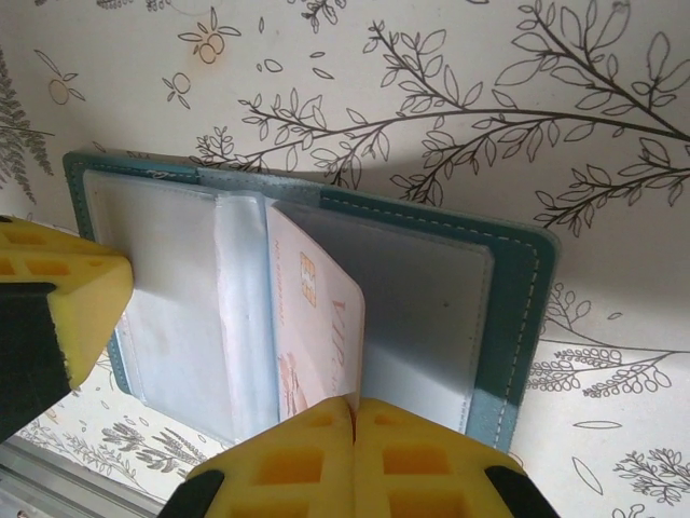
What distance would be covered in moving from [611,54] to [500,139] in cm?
2.5

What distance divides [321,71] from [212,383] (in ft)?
0.357

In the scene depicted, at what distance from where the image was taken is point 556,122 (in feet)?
0.290

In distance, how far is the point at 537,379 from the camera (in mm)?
113

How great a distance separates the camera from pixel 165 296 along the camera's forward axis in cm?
14.2

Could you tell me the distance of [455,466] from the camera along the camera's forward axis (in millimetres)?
64

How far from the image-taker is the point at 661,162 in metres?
0.084

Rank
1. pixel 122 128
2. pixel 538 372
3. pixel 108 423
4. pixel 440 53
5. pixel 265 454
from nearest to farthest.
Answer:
pixel 265 454
pixel 440 53
pixel 538 372
pixel 122 128
pixel 108 423

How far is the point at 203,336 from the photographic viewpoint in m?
0.141

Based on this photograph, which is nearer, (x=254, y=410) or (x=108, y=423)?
(x=254, y=410)

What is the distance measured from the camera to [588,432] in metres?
0.113

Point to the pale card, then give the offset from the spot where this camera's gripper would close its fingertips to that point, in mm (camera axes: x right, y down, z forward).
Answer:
[317, 313], offset (-9, -22, 8)

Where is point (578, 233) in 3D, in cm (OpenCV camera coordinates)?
(5.2, -0.6, 9.5)

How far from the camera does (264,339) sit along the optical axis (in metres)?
0.136

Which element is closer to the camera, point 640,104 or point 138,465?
point 640,104

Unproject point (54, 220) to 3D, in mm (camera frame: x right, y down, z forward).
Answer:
(-116, -15, 165)

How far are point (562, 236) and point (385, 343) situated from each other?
0.174ft

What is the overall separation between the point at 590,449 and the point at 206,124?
141mm
